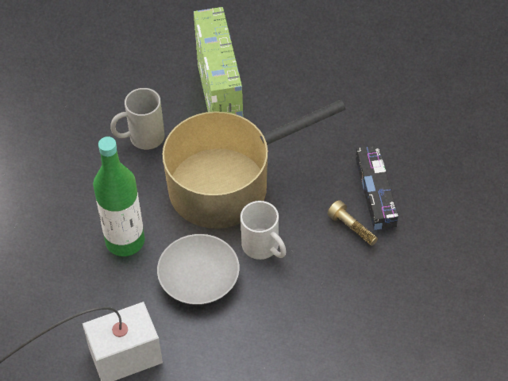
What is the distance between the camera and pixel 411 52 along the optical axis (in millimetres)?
2619

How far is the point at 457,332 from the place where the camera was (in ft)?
7.295

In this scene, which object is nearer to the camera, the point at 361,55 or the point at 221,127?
the point at 221,127

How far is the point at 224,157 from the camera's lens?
2459 millimetres

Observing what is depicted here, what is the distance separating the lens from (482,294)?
2269 millimetres

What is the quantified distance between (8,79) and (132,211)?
0.543 metres

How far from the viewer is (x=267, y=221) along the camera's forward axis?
233.0 centimetres

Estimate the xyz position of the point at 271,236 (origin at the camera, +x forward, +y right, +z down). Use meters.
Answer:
(2.274, 0.033, 0.086)

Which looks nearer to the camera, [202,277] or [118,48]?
[202,277]

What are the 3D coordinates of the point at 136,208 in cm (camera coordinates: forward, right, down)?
(224.3, -21.4, 3.3)

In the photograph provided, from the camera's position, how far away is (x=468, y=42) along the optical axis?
8.640ft

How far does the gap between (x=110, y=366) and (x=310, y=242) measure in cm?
46.4

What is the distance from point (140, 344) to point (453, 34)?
1.021 meters

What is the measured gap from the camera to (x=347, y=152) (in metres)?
2.466

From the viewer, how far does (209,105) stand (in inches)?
97.26

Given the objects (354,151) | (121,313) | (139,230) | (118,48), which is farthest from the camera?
(118,48)

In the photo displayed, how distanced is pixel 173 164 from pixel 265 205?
0.773 ft
